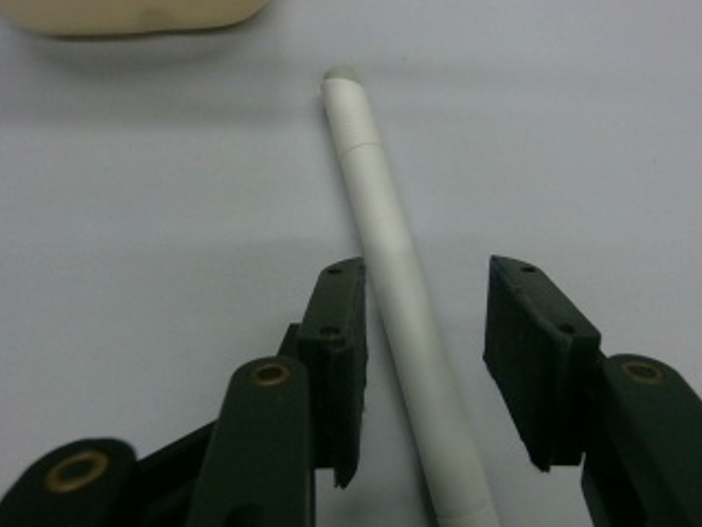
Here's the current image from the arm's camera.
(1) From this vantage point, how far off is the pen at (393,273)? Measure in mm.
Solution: 121 mm.
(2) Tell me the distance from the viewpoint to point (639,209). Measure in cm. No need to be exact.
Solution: 14 cm.
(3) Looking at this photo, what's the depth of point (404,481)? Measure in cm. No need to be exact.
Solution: 11 cm.
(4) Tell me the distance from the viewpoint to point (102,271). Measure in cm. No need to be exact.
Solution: 13 cm.
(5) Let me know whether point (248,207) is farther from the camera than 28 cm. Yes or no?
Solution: No.
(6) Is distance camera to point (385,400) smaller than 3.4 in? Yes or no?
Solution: No.
